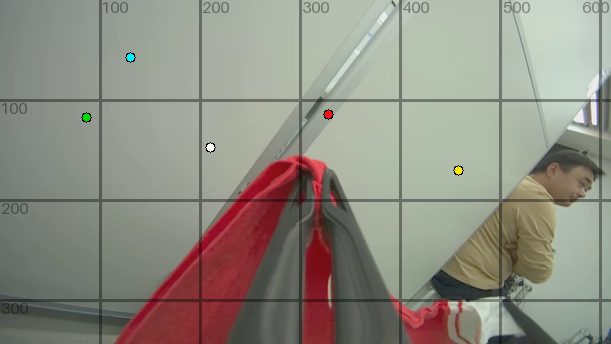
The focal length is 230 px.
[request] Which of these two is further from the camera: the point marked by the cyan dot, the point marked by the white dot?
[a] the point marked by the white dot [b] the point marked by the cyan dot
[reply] [a]
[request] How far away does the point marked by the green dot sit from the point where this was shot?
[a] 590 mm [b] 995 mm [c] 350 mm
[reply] [c]
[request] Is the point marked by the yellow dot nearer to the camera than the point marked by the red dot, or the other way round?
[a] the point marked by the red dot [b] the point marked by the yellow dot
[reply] [a]
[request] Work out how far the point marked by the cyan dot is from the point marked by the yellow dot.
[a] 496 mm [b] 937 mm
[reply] [b]
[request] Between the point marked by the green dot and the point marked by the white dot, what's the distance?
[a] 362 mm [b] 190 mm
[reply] [b]
